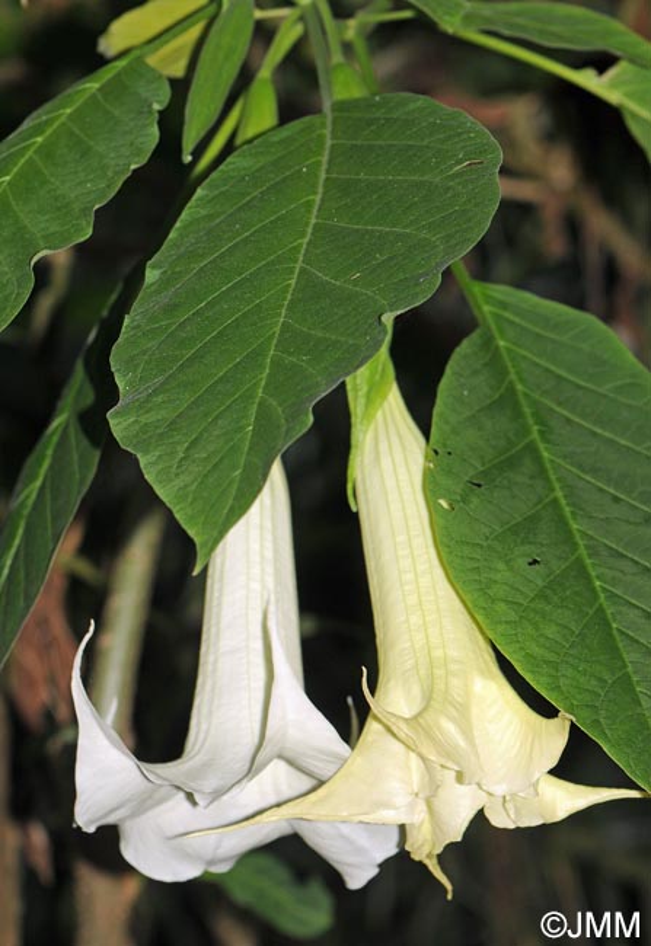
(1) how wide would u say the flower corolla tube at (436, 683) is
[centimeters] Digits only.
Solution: 13.1
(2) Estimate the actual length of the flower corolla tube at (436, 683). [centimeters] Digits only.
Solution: 23.0
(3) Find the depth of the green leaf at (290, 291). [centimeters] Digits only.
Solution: 78.6
